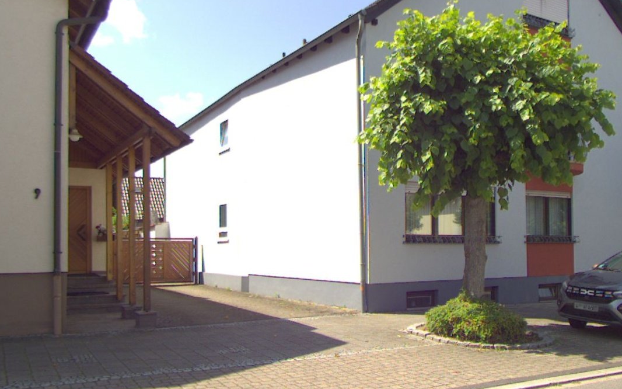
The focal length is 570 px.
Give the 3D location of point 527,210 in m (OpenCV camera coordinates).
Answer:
(5.86, 0.43, 15.65)

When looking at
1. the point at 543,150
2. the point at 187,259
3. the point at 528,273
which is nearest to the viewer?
the point at 543,150

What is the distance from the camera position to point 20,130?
9.19 metres

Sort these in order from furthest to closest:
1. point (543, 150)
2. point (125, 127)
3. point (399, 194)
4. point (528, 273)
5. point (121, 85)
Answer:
point (528, 273) > point (399, 194) > point (125, 127) > point (121, 85) > point (543, 150)

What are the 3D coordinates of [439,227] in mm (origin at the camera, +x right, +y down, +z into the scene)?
(3133, 787, 14012)

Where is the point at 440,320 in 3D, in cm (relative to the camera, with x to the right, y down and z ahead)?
(214, 199, 934)

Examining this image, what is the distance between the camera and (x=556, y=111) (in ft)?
29.4

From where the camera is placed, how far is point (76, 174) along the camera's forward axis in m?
14.2

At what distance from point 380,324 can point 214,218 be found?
10.6 metres

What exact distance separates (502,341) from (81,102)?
931cm

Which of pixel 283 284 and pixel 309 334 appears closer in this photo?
pixel 309 334

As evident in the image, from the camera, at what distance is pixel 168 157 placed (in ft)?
82.2

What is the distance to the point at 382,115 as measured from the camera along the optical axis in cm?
947

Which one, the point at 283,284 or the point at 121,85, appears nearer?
the point at 121,85

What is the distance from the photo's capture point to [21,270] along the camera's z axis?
356 inches

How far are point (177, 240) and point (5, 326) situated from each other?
11.8m

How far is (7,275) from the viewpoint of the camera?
8915 millimetres

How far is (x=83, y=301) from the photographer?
11.7 m

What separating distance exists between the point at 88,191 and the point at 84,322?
5521 mm

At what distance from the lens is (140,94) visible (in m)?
10.2

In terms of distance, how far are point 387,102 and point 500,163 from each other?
2250 mm

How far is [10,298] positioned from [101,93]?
13.5ft

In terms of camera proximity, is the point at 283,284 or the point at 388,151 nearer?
the point at 388,151
